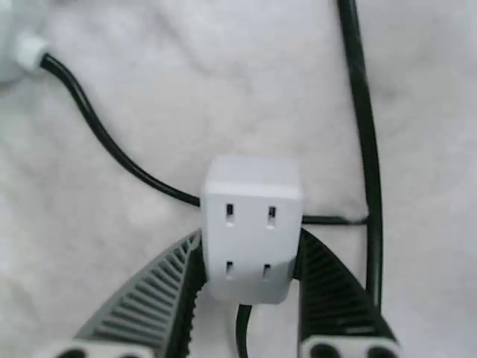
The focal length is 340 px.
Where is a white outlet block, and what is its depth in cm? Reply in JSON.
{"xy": [253, 215], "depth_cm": 9.7}
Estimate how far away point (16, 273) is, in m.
0.140
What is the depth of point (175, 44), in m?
0.101
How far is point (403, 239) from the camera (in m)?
0.125
